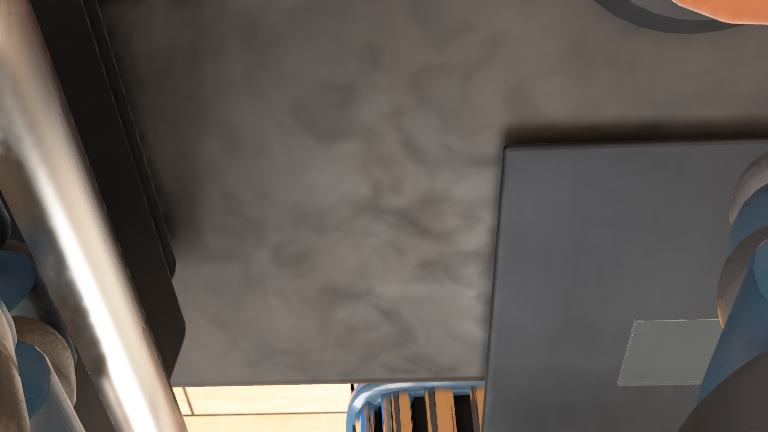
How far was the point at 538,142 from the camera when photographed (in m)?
0.261

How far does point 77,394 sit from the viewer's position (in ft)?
0.618

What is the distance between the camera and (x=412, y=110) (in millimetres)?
253

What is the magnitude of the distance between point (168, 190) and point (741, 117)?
0.233 meters

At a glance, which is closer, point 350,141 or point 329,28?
point 329,28

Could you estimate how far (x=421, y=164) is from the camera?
268 millimetres

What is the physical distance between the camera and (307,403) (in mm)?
1547

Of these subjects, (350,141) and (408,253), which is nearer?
(350,141)

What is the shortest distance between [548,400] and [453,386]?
36.6cm

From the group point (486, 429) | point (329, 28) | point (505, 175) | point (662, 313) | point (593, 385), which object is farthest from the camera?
point (486, 429)

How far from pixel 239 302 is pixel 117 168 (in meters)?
0.115

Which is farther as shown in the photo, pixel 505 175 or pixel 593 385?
pixel 593 385

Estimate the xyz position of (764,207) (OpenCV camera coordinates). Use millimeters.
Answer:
(56, -1, 97)

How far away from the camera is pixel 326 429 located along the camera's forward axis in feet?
5.274

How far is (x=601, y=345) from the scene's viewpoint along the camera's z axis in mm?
321

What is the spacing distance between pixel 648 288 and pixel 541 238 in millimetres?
60

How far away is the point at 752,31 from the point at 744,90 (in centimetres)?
2.4

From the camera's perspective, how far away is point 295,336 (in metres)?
0.330

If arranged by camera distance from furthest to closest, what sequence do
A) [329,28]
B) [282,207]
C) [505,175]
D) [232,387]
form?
[232,387]
[282,207]
[505,175]
[329,28]

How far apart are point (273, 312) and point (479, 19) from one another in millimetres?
171

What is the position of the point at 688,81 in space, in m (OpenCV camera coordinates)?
(0.114, -0.050, 0.245)

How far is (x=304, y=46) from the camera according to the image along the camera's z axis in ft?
0.781

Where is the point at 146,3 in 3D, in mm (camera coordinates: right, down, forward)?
(-83, -74, 229)
